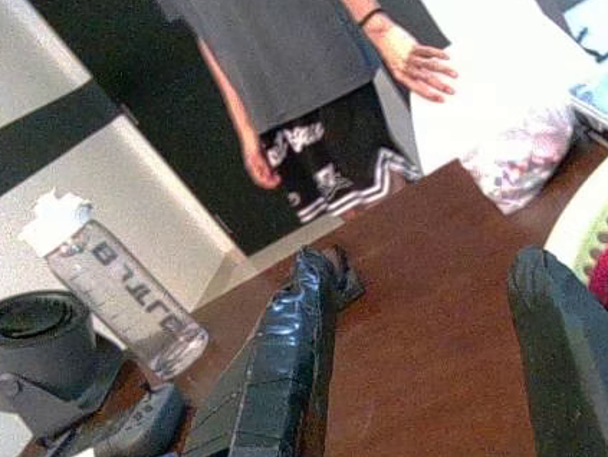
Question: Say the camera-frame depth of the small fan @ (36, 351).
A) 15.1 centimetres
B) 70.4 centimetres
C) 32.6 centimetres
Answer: B

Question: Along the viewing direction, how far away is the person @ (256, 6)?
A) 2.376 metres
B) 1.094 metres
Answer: B

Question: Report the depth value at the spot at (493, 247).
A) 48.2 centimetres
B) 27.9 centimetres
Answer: A

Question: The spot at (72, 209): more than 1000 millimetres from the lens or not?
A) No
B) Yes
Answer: A

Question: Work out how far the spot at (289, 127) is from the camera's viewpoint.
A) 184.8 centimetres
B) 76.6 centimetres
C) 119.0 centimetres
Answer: C

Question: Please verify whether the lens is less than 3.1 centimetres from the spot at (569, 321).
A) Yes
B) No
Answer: B

